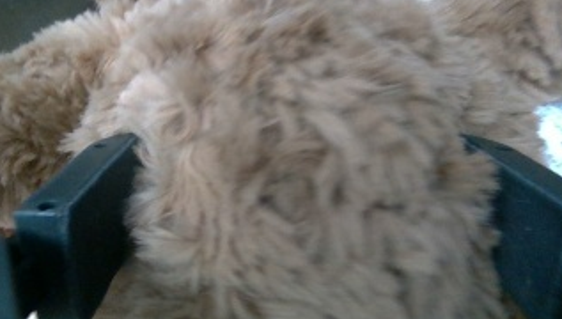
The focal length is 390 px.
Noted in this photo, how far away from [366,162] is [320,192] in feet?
0.034

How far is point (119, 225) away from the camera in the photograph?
0.076 metres

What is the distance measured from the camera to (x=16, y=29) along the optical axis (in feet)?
0.784

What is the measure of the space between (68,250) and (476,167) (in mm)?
78

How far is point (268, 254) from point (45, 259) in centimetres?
3.8

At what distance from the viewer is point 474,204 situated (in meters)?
0.079

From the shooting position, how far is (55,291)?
0.064 meters

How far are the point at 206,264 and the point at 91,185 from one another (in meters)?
0.025

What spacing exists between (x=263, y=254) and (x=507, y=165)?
51mm

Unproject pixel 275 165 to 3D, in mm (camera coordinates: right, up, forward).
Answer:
(-1, -1, 72)

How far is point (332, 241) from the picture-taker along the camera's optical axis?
70mm

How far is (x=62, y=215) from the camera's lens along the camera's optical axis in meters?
0.060

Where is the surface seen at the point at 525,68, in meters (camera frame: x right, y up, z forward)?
(0.071, 0.027, 0.115)

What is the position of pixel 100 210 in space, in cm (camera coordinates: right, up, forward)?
(-3.4, -0.9, 7.0)

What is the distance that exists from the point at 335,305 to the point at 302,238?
13 mm

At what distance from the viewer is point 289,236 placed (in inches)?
2.74

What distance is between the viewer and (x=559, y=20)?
12.5cm

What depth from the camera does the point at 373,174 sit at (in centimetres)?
7.3
